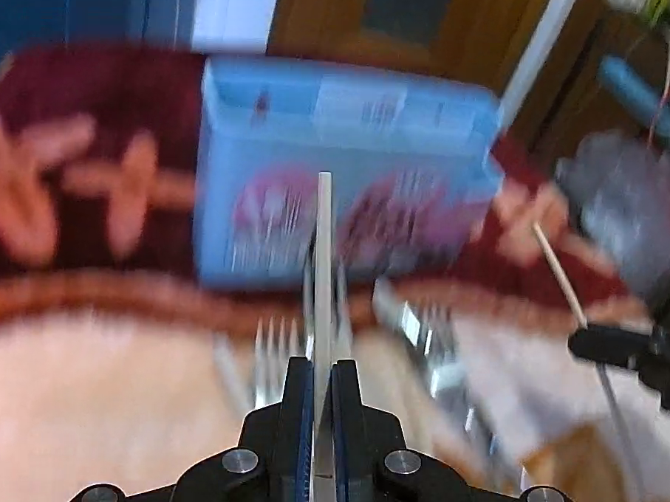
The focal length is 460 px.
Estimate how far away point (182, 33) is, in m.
1.399
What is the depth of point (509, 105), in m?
1.498
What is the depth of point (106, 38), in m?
0.934
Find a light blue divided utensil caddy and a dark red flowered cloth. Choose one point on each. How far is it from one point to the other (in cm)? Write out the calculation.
Light blue divided utensil caddy: pixel (403, 145), depth ≈ 22.0 cm
Dark red flowered cloth: pixel (59, 198), depth ≈ 26.3 cm
Gap in the image plane ≈ 21.5 cm
Depth gap = 26.3 - 22.0 = 4.3 cm
Straight-line distance = sqrt(gap in the image plane^2 + depth gap^2) = sqrt(21.5^2 + 4.3^2) = 21.9 cm
